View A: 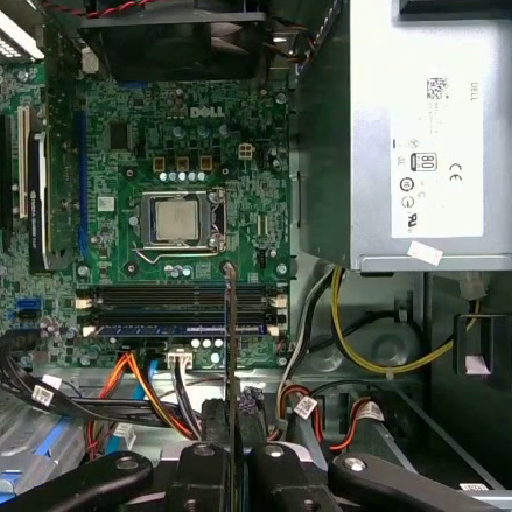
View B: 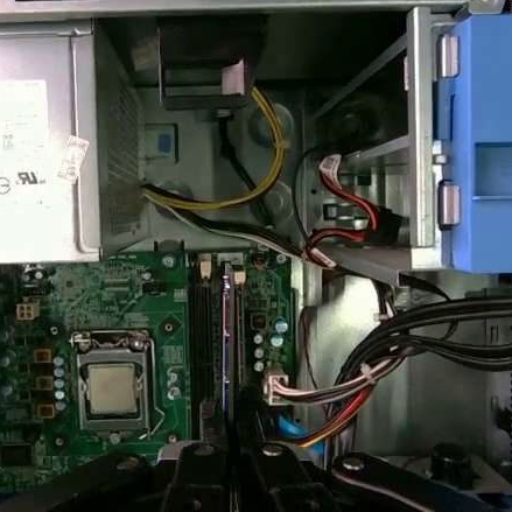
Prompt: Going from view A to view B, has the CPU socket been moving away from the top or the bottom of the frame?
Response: The top

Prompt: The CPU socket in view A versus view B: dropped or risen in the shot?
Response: Risen

